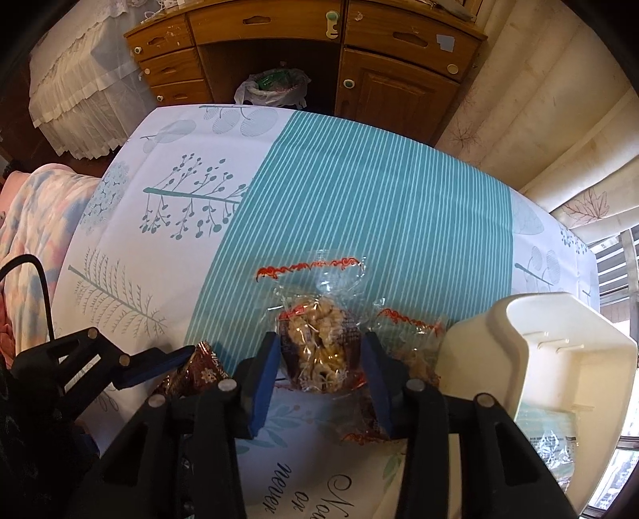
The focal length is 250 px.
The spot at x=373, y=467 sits 12.7 centimeters from the camera.
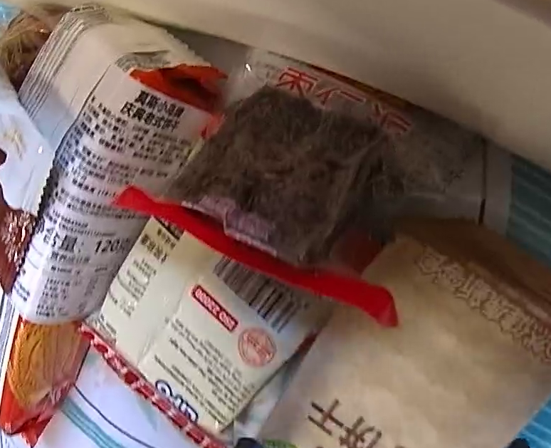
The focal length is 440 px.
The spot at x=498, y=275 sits 9.3 centimeters from the camera.
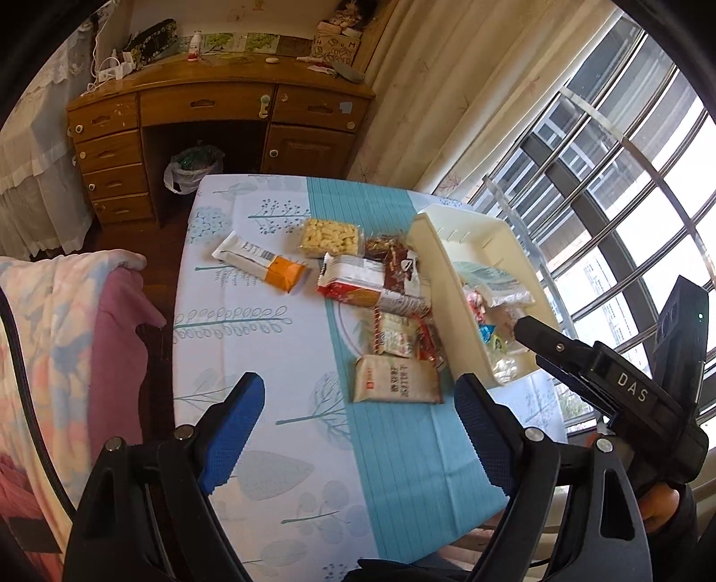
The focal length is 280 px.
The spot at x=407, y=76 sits 62.4 centimeters from the camera.
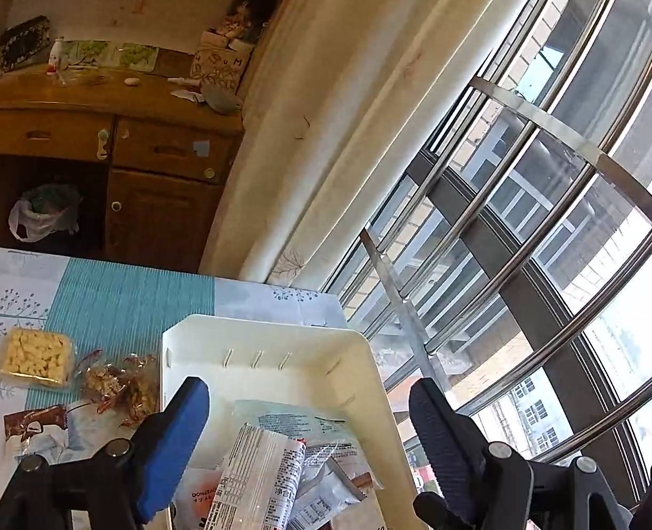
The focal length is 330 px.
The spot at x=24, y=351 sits 23.2 centimeters from the camera.
